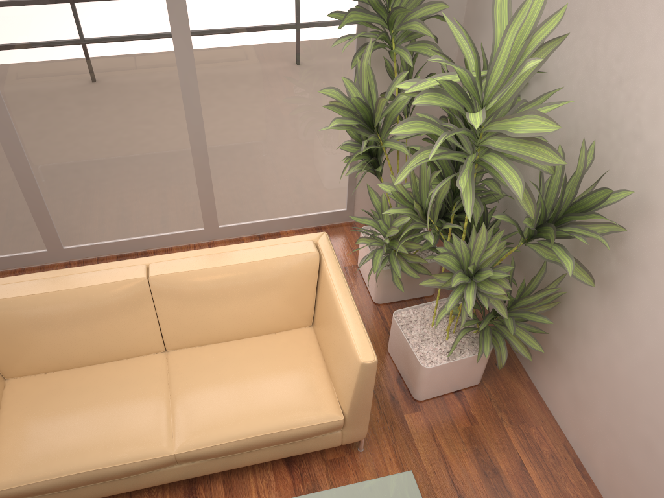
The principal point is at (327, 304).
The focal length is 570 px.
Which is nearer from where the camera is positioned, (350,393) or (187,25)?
(350,393)

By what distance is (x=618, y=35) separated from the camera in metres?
2.21

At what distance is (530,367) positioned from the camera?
3266 millimetres

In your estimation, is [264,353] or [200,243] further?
[200,243]

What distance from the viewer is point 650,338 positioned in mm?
2317

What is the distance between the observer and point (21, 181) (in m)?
3.37

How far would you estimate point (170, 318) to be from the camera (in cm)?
273

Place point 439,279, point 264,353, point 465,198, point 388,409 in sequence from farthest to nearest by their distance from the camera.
point 388,409 → point 264,353 → point 439,279 → point 465,198

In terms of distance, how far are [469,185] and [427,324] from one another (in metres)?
1.28

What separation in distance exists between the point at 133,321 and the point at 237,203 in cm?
144

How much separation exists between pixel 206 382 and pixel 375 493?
977 millimetres

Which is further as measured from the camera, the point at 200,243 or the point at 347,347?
the point at 200,243

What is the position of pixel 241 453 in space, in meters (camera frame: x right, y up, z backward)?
(-0.39, -0.68, -2.61)

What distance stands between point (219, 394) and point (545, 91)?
2.10 metres

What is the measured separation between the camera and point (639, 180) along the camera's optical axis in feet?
7.33

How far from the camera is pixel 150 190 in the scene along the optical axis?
364 cm

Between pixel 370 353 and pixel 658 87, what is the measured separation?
145 centimetres

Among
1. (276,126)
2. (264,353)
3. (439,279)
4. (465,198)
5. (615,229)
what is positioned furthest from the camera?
(276,126)

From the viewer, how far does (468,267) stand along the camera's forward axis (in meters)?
2.28

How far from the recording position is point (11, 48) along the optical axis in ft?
9.41

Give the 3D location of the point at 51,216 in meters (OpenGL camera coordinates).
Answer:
(-1.73, 0.55, -3.59)

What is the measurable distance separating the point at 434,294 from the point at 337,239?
2.69ft

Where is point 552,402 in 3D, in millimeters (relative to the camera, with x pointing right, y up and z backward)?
(1217, -531, -3107)
